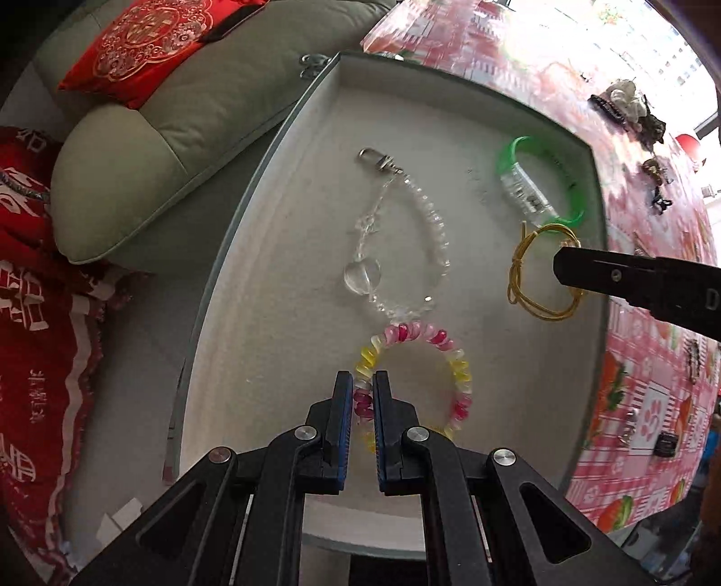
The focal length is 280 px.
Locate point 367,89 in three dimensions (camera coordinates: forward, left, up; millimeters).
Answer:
(162, -3, 165)

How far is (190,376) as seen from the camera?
0.105 m

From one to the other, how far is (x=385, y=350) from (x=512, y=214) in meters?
0.119

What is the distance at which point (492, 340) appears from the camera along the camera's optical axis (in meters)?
0.143

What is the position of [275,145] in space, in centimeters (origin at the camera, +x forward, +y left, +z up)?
(12.4, 4.7, 8.6)

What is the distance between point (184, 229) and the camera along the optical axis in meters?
0.396

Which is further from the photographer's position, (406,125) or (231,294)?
(406,125)

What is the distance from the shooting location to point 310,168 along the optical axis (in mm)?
152

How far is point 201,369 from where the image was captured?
0.111 meters

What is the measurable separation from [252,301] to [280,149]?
0.084m

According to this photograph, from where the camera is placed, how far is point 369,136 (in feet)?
0.516

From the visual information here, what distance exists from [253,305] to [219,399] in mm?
55

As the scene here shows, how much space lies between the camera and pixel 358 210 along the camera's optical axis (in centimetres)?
14.9

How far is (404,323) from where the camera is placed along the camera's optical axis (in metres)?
0.136

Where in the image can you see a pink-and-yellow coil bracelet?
(419, 374)

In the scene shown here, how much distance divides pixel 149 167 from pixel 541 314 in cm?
47.3

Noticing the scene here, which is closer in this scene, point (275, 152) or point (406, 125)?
point (275, 152)

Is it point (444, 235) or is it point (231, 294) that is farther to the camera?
point (444, 235)
